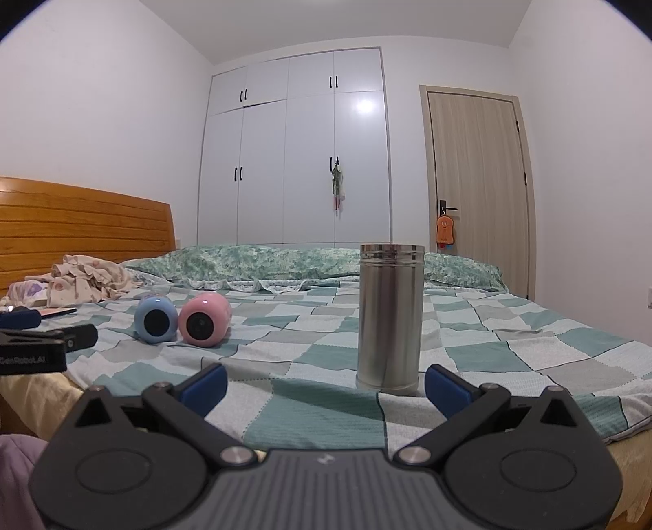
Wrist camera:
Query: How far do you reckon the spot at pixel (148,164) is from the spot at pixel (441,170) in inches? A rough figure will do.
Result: Looks like 89 inches.
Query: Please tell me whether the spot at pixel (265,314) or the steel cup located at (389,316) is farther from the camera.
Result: The spot at pixel (265,314), I'd say.
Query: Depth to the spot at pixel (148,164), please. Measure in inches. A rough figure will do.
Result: It's roughly 73 inches from the lens.
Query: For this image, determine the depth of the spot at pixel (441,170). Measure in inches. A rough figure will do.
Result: Looks like 84 inches.
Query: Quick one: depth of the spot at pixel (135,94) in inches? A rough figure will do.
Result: It's 59 inches away.
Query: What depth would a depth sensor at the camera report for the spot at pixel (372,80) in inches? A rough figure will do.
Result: Close to 84 inches.
